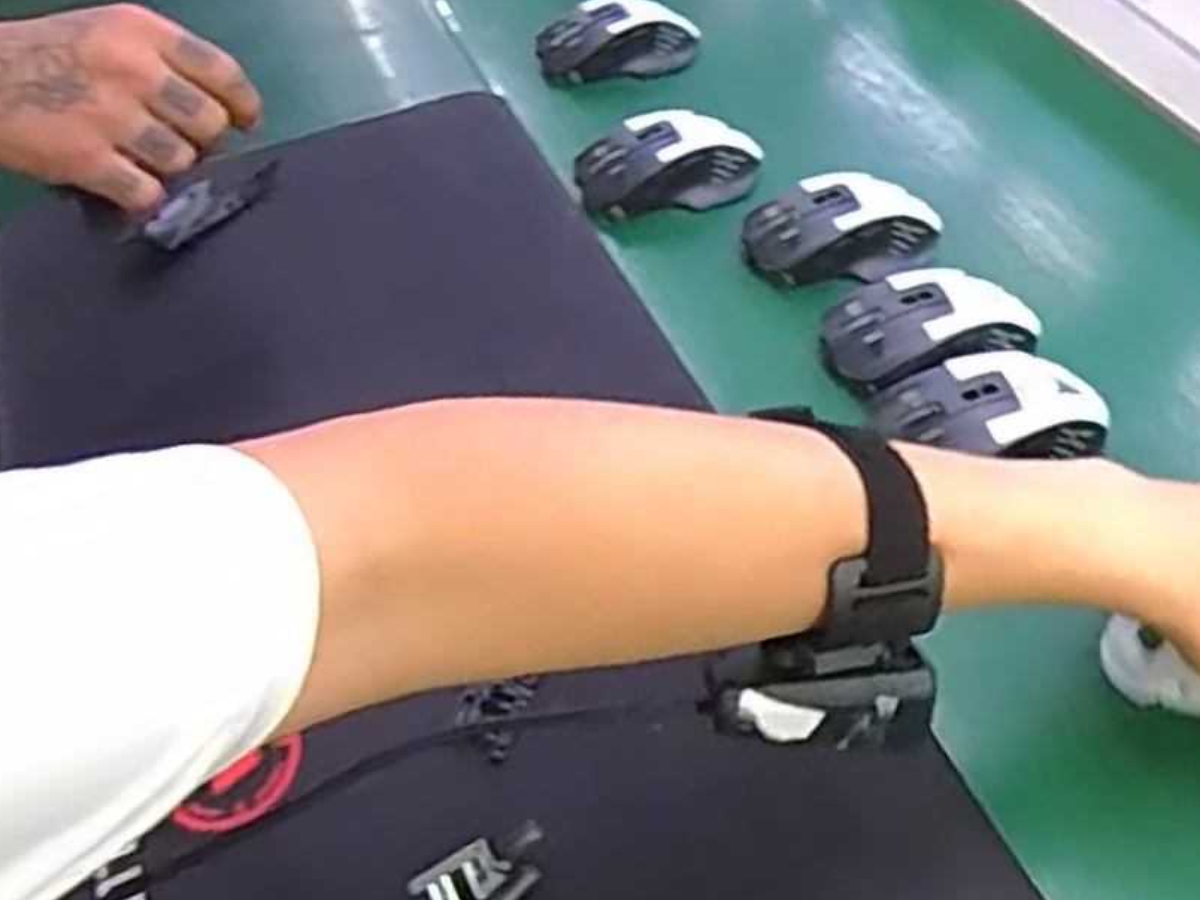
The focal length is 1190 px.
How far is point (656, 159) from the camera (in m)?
0.70
